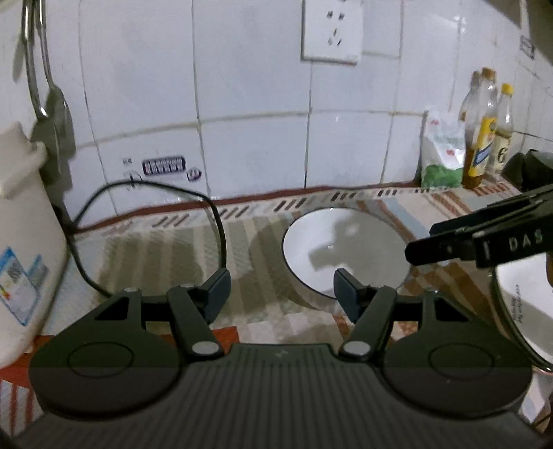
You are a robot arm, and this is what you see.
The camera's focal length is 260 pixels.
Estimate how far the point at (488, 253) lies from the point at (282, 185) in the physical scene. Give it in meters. 0.322
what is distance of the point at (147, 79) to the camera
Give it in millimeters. 257
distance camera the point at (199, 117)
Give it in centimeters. 30.6
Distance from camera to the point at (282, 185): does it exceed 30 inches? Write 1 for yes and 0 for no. 0
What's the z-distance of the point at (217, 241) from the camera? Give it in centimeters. 30.8
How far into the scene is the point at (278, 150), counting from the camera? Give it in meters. 0.363
